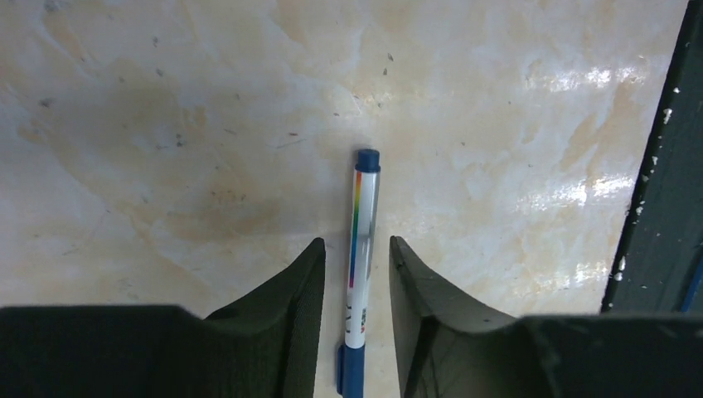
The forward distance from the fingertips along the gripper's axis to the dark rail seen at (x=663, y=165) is 5.6 cm.
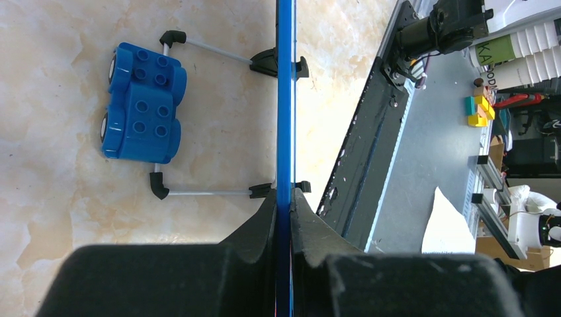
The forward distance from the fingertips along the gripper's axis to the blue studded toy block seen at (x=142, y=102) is 9.2 cm.
